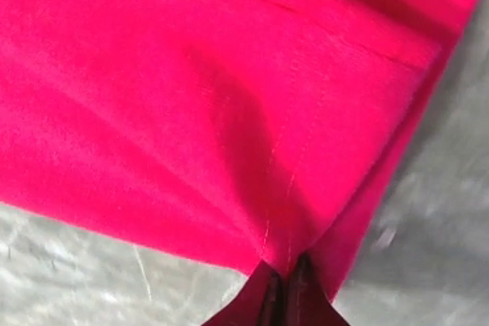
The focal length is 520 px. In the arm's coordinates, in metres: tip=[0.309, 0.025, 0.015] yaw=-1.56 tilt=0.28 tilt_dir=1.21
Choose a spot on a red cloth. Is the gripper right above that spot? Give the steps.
Red cloth: at (192, 74)
Spot straight below the gripper: (291, 257)
Offset right in the picture ≈ -0.020 m
Offset up in the picture ≈ 0.059 m
Picture right, in the arm's axes = (cos(yaw), sin(yaw)) = (cos(-1.56), sin(-1.56)) = (0.011, -1.000)
Picture up, in the arm's axes = (-sin(yaw), cos(yaw)) = (1.000, 0.011)
Move = offset right × picture right + offset up × picture up = -0.020 × (0.011, -1.000) + 0.059 × (1.000, 0.011) = (0.059, 0.021) m
New position = tip + move = (0.309, 0.025) + (0.059, 0.021) = (0.368, 0.046) m
Distance to move = √(0.059² + 0.021²) = 0.063 m
Lined up (within 0.02 m)? 0.063 ≥ 0.02, so no
